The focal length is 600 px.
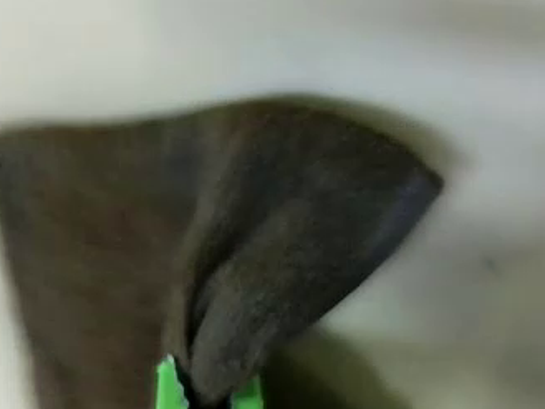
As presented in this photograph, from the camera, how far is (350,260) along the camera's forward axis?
147 millimetres

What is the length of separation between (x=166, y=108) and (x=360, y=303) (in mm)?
83

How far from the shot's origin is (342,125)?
149 millimetres

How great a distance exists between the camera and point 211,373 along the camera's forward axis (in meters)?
0.145

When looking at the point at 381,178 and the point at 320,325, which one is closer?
the point at 381,178

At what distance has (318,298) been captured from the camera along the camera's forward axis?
0.488 feet

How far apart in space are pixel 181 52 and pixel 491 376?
0.435 feet

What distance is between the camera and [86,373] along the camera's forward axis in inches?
7.38

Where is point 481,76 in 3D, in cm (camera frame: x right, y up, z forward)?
(5.6, 3.3, 15.2)

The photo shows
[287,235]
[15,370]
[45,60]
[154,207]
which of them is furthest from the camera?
[15,370]

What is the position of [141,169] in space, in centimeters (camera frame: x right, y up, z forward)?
(-3.8, 1.0, 17.5)

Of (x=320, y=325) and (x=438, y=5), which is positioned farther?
(x=320, y=325)

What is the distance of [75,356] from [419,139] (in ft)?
0.417

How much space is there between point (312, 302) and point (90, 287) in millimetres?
75

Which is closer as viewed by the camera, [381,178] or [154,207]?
[381,178]

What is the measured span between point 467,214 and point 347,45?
56 mm

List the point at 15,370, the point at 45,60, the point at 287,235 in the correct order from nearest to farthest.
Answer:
the point at 287,235
the point at 45,60
the point at 15,370

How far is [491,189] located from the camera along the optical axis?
0.157 meters

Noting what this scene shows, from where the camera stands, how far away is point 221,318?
14.8 centimetres

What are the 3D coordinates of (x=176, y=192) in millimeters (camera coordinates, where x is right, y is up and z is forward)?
(-27, 3, 171)

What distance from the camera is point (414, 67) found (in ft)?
0.517

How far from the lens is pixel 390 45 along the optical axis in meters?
0.159

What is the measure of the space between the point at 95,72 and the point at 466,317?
0.137 metres
